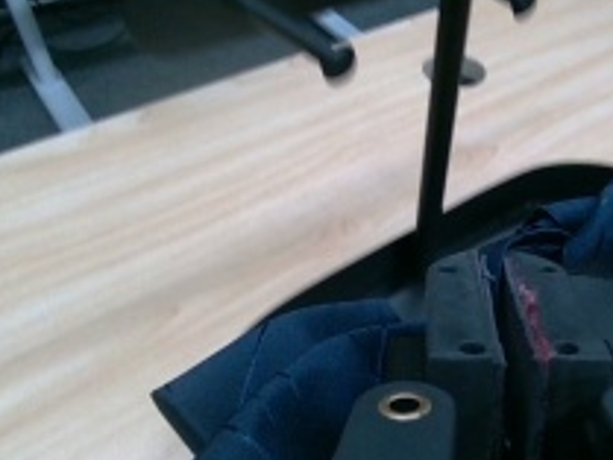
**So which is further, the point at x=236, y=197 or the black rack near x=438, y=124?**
The point at x=236, y=197.

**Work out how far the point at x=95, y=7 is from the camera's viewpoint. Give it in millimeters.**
Approx. 1915 millimeters.

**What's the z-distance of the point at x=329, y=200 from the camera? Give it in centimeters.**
Approx. 38.9 centimeters.

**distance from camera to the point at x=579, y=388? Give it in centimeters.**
Approx. 7.2 centimeters.

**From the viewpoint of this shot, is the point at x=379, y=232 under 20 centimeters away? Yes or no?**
No.

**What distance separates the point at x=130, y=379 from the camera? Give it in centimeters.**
Approx. 30.8 centimeters.

